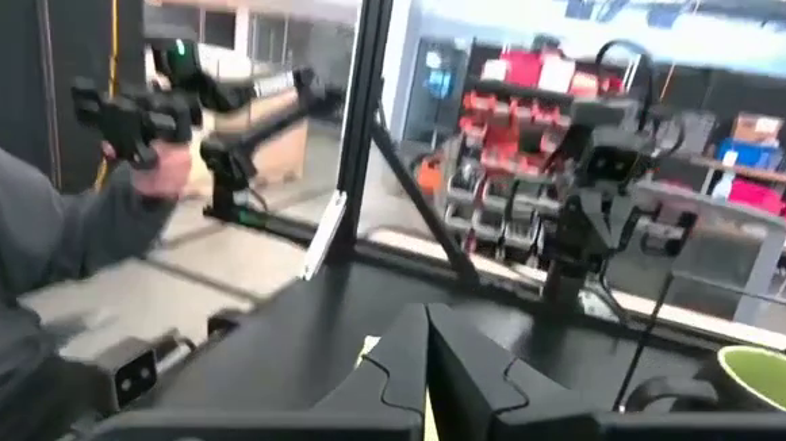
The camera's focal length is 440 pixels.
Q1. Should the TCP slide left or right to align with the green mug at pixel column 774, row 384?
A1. right

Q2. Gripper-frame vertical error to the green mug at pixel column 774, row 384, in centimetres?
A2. down 13.2

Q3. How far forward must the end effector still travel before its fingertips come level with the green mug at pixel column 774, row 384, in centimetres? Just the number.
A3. 14.1

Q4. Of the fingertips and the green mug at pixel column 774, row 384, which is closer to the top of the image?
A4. the fingertips

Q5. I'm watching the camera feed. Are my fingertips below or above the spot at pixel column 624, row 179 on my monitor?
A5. below

